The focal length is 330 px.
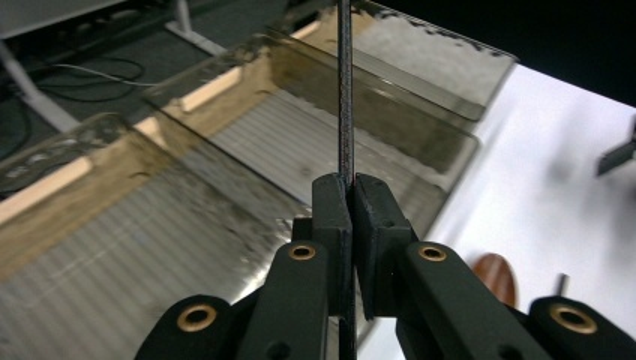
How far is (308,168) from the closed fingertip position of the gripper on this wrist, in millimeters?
230

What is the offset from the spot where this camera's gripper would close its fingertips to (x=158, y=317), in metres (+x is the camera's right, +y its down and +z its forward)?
(-0.129, 0.095, 0.128)

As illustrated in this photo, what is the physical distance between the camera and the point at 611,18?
1.770ft

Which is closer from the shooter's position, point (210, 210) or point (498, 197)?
point (210, 210)

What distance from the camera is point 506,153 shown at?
384 mm

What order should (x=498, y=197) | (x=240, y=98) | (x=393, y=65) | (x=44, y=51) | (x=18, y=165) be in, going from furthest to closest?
(x=44, y=51), (x=393, y=65), (x=240, y=98), (x=498, y=197), (x=18, y=165)

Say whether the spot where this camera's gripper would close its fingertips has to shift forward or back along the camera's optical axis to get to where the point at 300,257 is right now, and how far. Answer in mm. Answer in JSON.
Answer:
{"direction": "back", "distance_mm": 44}

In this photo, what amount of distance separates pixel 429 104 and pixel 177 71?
1508mm

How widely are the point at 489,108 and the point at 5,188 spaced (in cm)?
50.8

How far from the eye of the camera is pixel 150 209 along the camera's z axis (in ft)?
0.970

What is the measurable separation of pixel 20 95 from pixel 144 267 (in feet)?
4.901

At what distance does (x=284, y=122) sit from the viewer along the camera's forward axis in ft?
1.252

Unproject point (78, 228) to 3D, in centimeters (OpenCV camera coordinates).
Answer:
(-20.7, 4.2, 27.9)

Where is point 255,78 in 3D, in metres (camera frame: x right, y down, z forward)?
(-0.075, -0.122, 0.391)

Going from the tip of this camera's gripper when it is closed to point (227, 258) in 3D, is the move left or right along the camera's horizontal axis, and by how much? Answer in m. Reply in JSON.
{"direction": "left", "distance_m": 0.086}

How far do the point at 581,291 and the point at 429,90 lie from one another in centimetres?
28.6

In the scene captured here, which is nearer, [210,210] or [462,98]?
[210,210]

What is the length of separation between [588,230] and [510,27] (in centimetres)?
47.4

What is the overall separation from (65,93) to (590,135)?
1.732 m

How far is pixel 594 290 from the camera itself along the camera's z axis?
28.7 centimetres

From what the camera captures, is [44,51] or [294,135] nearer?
[294,135]

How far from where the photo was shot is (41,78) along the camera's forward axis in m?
1.401

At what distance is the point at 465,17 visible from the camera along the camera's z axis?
0.670m

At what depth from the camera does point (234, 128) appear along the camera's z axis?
0.370 meters

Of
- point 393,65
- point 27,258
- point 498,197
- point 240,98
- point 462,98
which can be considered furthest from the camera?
point 393,65

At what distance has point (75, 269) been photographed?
258mm

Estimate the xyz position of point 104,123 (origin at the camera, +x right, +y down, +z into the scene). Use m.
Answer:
(-0.176, -0.047, 0.266)
